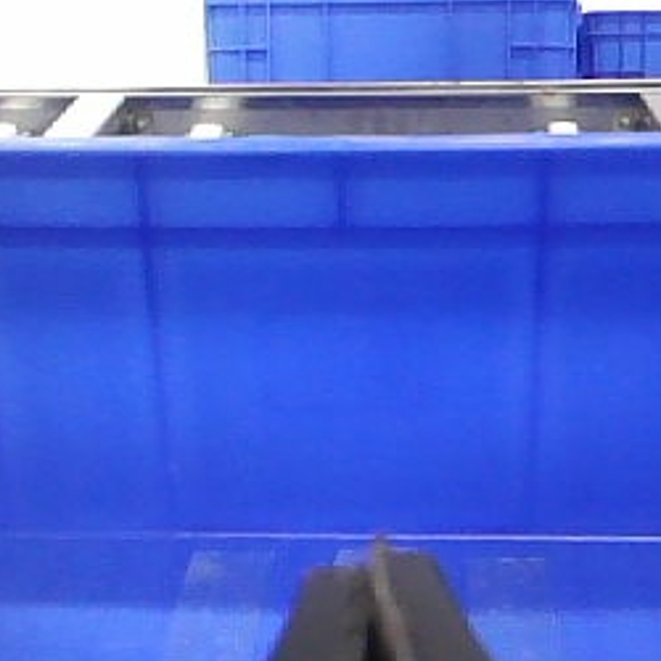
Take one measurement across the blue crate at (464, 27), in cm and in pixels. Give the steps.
Real size ≈ 42.0 cm
Opposite edges: (208, 31), (575, 25)
Apparent size = √((575 - 208)² + (31 - 25)²) = 367 px
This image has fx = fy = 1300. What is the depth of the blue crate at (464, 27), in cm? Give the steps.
Distance from the camera = focal length · real size / apparent size = 1300 · 42.0 / 367 = 148.8 cm
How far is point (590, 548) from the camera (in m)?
0.50
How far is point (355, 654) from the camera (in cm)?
9.5
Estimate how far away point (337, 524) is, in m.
0.51
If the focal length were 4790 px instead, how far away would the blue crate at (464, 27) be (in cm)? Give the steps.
Distance from the camera = focal length · real size / apparent size = 4790 · 42.0 / 367 = 548.2 cm
